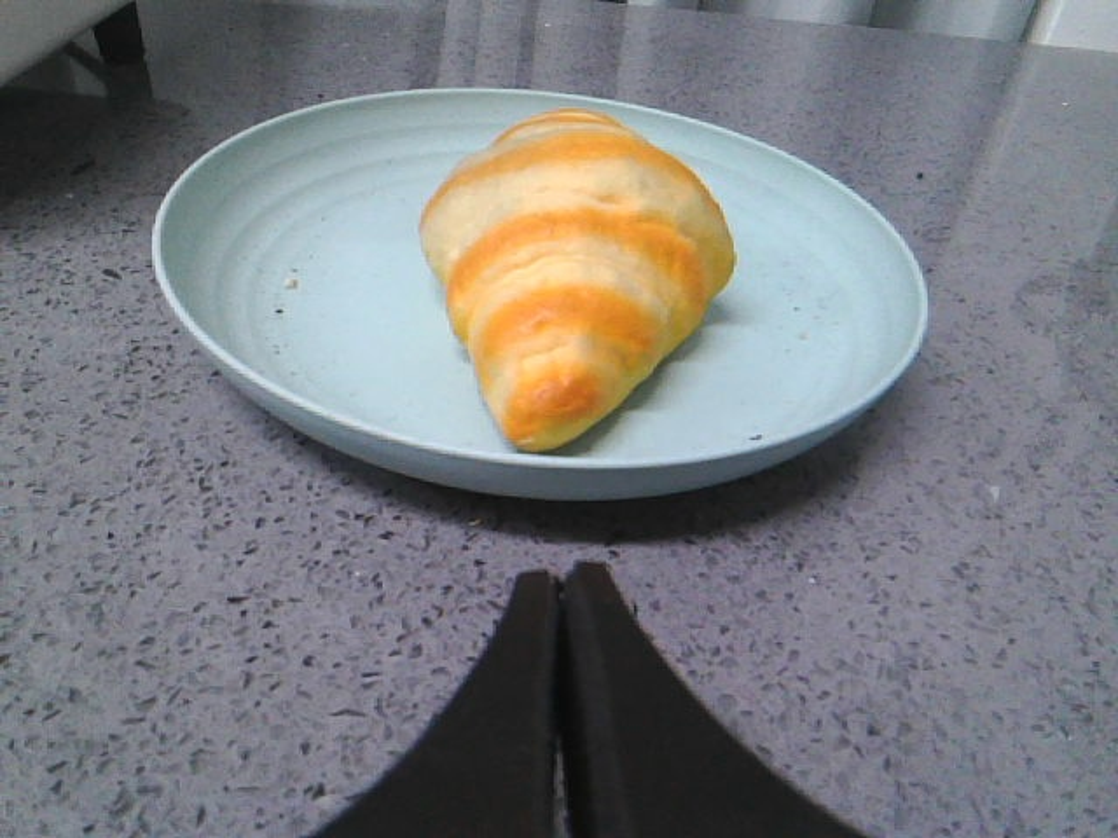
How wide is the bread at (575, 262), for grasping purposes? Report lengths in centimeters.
I'd put it at 7.7 centimeters.
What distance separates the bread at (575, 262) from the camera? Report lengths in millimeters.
Approximately 204 millimeters.
